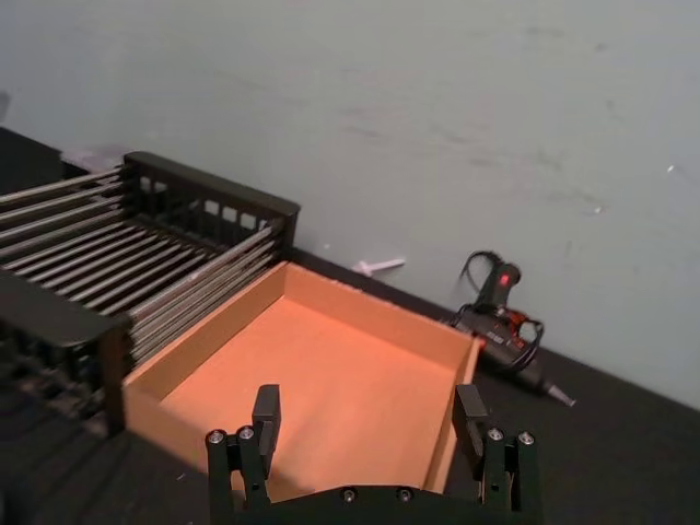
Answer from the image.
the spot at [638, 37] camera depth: 336 millimetres.
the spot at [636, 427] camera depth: 376 millimetres.
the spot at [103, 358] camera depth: 237 millimetres.
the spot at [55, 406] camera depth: 279 millimetres.
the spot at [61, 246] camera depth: 422 millimetres.
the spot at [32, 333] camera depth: 219 millimetres.
